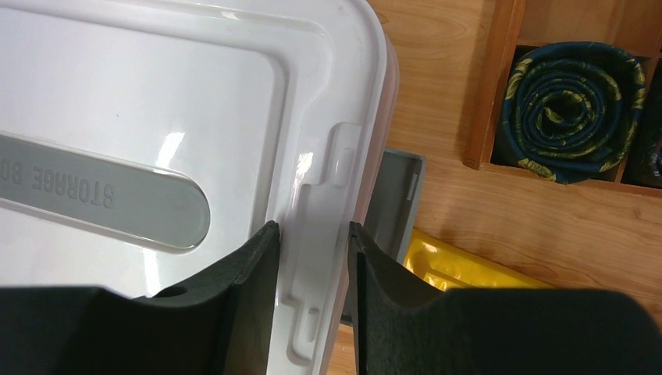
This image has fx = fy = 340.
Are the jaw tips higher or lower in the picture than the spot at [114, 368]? higher
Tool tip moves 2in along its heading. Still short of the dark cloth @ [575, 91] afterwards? yes
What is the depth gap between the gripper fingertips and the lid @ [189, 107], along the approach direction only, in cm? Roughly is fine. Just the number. 3
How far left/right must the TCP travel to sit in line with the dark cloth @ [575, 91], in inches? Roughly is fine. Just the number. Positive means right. 7
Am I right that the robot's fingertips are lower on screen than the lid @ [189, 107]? yes
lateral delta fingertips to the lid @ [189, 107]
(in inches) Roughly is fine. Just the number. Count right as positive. -2
